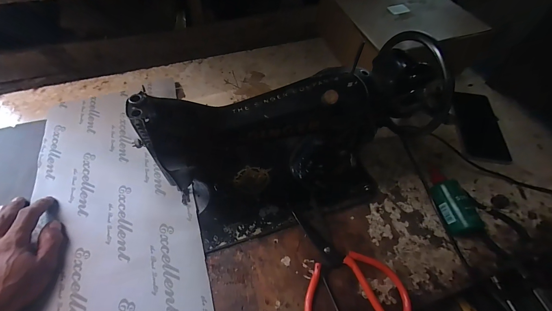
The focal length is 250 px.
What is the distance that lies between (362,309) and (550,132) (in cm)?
47.2

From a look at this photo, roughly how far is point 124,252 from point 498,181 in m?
0.587

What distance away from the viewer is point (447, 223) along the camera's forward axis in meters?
0.365

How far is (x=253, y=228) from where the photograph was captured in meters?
0.373

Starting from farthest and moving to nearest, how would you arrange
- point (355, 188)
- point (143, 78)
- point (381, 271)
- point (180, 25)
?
1. point (180, 25)
2. point (143, 78)
3. point (355, 188)
4. point (381, 271)

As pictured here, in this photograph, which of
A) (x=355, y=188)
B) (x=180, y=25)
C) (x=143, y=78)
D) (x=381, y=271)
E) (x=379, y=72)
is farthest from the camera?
(x=180, y=25)

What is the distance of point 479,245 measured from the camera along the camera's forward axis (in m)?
0.365

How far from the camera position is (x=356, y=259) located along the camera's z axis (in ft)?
1.140

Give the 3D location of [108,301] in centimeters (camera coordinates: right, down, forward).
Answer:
(-20.5, 17.9, 31.0)

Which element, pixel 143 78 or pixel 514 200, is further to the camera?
pixel 143 78

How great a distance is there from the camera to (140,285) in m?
0.323

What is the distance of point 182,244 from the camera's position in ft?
1.158

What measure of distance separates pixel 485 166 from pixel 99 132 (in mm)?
683

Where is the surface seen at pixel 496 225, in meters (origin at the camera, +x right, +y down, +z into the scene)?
(0.330, 0.104, 0.380)

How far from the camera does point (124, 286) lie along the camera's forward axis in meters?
0.320

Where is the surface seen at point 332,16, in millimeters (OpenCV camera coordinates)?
(125, -309, 563)

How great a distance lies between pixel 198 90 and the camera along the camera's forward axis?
1.724 ft

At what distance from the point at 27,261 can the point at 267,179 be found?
31.7 cm

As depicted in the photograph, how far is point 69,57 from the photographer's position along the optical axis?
1.858 feet

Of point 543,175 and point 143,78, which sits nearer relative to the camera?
point 543,175

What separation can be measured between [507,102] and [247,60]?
0.546m

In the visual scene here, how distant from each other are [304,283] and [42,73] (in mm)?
705

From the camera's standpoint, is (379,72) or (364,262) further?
(364,262)
